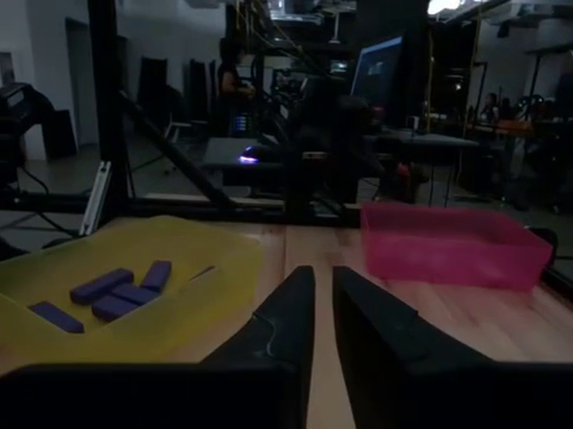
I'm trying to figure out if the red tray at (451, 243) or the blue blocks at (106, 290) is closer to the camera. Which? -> blue blocks
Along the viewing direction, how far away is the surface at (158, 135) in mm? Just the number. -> 730
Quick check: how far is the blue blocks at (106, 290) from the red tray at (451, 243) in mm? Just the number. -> 452
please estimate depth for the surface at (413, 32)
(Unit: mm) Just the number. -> 1000
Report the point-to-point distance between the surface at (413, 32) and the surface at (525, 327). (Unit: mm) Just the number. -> 818
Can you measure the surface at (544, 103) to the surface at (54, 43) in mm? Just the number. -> 6077
